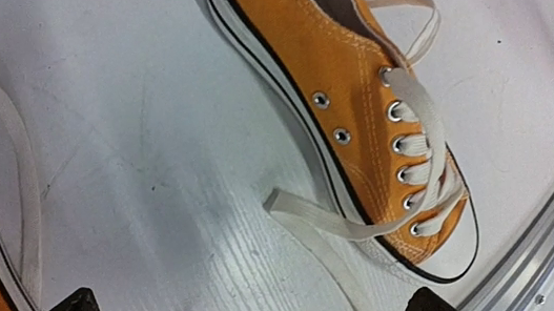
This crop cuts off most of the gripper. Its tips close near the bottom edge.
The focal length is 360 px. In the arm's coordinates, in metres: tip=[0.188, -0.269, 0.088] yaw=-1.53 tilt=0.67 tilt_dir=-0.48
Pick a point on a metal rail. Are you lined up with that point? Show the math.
Metal rail: at (550, 229)
Spot straight below the gripper: (194, 249)
Gap right in the picture ≈ 0.361 m
Gap up in the picture ≈ -0.033 m (measured in the arm's xy plane; from this camera angle, the point appears above the landing spot)
Picture right, in the arm's axes = (cos(yaw), sin(yaw)) = (cos(-1.53), sin(-1.53)) = (0.041, -0.999)
Picture up, in the arm's axes = (-sin(yaw), cos(yaw)) = (0.999, 0.041)
Move = gap right · picture right + gap up · picture up = 0.361 · (0.041, -0.999) + (-0.033) · (0.999, 0.041) = (-0.018, -0.362) m
New position = tip + move = (0.188, -0.269) + (-0.018, -0.362) = (0.170, -0.631) m
Length of the move = √((-0.018)² + (-0.362)²) = 0.362 m
Lined up (within 0.02 m)? 0.362 ≥ 0.02, so no
